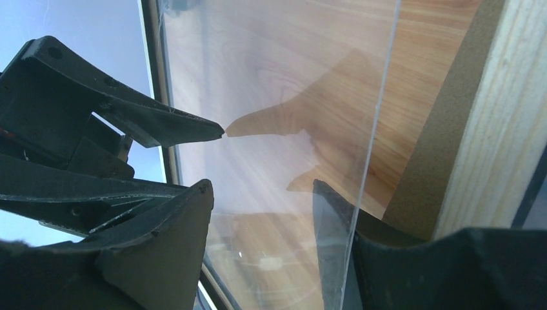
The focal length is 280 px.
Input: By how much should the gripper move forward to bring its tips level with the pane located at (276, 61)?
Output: Close to 89 millimeters.
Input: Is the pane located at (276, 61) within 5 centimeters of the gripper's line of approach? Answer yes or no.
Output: yes
